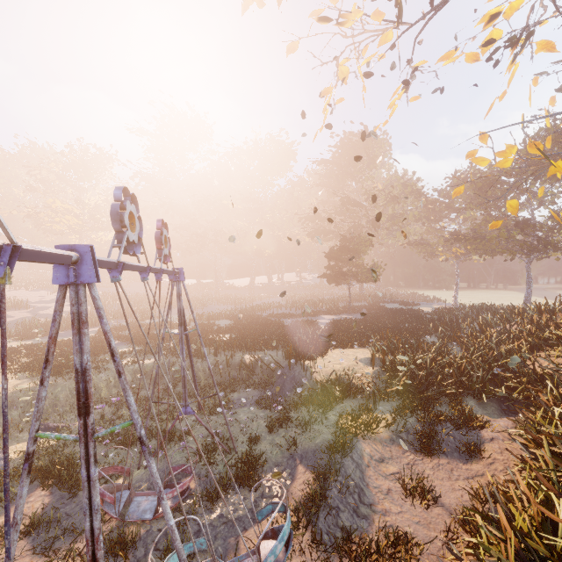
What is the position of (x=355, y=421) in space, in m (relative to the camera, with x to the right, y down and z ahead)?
(2.68, 5.07, 10.16)

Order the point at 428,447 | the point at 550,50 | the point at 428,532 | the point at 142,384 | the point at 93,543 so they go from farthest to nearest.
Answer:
the point at 142,384 > the point at 550,50 > the point at 428,447 > the point at 428,532 > the point at 93,543

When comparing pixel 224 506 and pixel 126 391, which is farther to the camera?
pixel 224 506

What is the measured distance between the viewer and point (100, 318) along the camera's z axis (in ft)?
10.1

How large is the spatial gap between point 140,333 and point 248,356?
1404cm

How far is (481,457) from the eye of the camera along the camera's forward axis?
27.7ft

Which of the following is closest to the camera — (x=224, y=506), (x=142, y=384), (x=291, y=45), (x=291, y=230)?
(x=224, y=506)

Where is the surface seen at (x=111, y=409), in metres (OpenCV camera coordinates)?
(-7.96, 6.02, 13.16)

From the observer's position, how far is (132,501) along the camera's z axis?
7.38m

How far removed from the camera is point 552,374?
980cm

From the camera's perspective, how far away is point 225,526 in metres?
6.89

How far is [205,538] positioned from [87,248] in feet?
19.7

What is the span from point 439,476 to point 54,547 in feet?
32.4

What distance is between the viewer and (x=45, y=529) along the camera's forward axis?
6.79m

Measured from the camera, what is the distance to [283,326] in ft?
80.4

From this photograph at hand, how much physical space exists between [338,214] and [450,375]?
1328 inches

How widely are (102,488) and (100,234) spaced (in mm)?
66424

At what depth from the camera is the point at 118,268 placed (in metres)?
4.06

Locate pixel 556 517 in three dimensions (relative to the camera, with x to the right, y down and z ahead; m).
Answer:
(3.70, 3.18, 3.78)

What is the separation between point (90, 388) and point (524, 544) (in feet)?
22.5

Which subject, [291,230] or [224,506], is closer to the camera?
[224,506]

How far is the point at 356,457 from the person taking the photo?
8414 mm

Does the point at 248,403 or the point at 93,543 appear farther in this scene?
the point at 248,403
